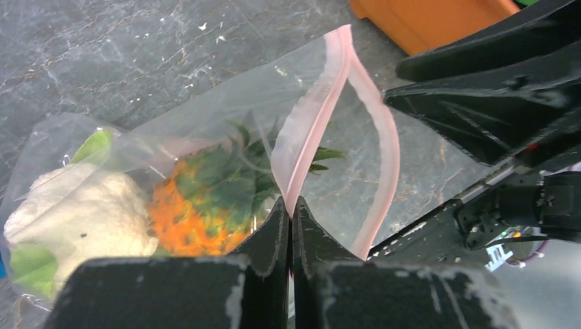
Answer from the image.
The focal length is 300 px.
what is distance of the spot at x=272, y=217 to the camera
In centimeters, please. 11.2 centimeters
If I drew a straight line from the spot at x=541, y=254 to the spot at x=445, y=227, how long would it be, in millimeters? 206 millimeters
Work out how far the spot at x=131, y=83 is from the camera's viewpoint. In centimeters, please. 33.0 centimeters
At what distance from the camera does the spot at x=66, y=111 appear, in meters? 0.308 meters
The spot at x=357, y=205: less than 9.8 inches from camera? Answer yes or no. no
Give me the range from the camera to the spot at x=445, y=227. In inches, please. 17.5 inches
